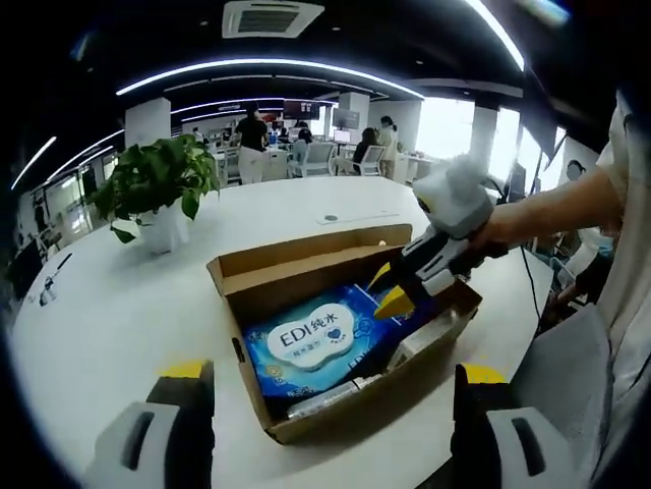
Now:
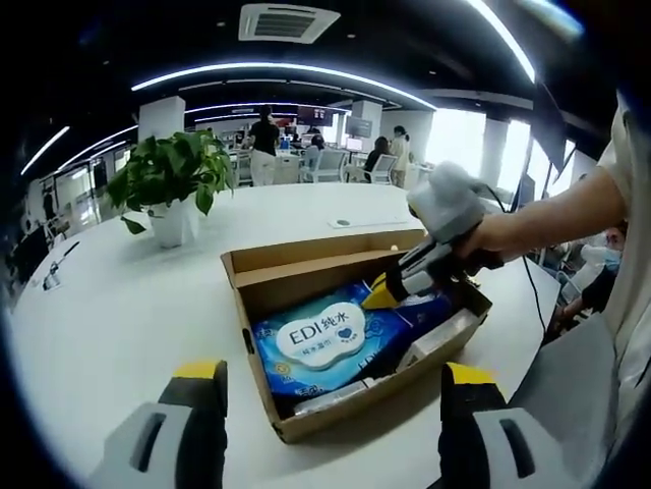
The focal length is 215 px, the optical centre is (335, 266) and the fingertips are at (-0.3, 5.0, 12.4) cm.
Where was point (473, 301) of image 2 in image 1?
[462, 295]
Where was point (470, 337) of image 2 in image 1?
[460, 333]
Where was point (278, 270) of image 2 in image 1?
[266, 273]
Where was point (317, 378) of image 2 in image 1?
[309, 379]
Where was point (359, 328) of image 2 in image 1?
[348, 329]
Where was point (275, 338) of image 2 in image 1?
[266, 341]
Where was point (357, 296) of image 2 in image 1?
[346, 297]
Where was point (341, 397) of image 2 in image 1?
[332, 398]
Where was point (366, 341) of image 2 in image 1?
[355, 341]
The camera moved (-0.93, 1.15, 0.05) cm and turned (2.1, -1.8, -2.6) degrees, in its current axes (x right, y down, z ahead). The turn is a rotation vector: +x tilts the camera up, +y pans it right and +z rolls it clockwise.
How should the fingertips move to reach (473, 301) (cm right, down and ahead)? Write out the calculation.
Same point in image 1: (462, 295)
Lens distortion: too large to triangulate
Depth by eye ≈ 25.7 cm
Right of the camera ≈ 19.5 cm
Down from the camera ≈ 4.9 cm
From the fingertips = (right, down, depth) - fingertips = (19.5, 4.9, 25.7) - (-0.3, 5.0, 12.4) = (19.8, -0.1, 13.3) cm
Between the fingers? no
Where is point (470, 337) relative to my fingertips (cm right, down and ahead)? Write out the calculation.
Same point in image 1: (460, 333)
Lens distortion: too large to triangulate
Depth by eye ≈ 26.6 cm
Right of the camera ≈ 20.4 cm
Down from the camera ≈ 10.8 cm
From the fingertips = (right, down, depth) - fingertips = (20.4, 10.8, 26.6) - (-0.3, 5.0, 12.4) = (20.7, 5.8, 14.2) cm
Between the fingers? no
